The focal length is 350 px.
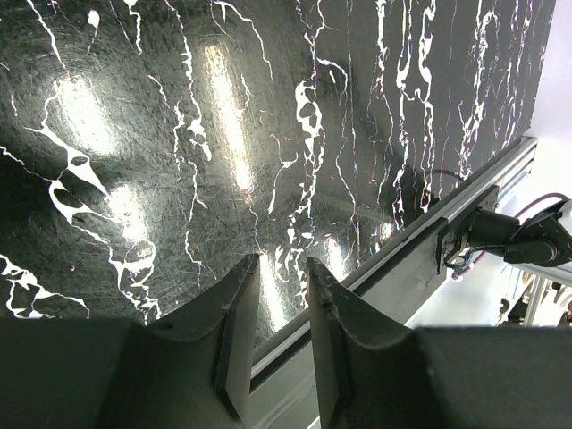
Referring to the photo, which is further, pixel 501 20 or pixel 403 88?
pixel 501 20

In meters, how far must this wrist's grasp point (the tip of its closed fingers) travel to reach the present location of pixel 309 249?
0.165

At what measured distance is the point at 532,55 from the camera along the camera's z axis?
0.549 meters

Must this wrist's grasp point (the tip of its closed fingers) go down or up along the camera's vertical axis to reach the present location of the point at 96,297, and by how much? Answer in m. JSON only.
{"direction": "down", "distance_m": 0.026}

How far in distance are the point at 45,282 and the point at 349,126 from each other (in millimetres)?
243

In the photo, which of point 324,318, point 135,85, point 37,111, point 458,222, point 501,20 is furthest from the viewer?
point 458,222

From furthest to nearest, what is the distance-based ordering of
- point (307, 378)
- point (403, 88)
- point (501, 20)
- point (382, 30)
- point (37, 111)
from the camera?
1. point (501, 20)
2. point (307, 378)
3. point (403, 88)
4. point (382, 30)
5. point (37, 111)

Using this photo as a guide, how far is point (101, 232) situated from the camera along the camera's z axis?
0.616 ft

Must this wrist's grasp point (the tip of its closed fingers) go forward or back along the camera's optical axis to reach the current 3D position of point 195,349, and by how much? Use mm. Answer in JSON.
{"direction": "back", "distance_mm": 102}

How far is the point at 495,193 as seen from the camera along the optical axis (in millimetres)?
598

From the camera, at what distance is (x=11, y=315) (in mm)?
170

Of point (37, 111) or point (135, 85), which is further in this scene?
point (135, 85)

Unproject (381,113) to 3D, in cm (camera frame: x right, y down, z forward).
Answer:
(8.8, -9.7, 32.5)

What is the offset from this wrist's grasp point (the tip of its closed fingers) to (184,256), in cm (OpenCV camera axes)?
(-6.5, 0.6, 7.8)

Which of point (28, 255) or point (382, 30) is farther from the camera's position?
point (382, 30)

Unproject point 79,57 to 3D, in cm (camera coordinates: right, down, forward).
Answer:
(-9.5, -7.4, 15.9)

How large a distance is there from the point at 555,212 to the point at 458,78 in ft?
0.758

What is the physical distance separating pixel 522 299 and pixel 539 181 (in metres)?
0.756

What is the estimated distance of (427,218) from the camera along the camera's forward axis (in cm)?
47.3

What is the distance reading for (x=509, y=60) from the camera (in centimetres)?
49.6

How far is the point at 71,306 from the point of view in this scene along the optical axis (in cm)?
18.9

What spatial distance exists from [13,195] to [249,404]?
25.7 centimetres

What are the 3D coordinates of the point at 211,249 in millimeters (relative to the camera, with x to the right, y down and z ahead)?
(-52, 22, 240)

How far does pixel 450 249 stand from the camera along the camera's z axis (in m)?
0.518

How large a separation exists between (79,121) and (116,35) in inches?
1.79

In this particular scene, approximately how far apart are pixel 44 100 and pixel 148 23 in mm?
63

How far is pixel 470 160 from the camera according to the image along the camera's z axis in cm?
50.4
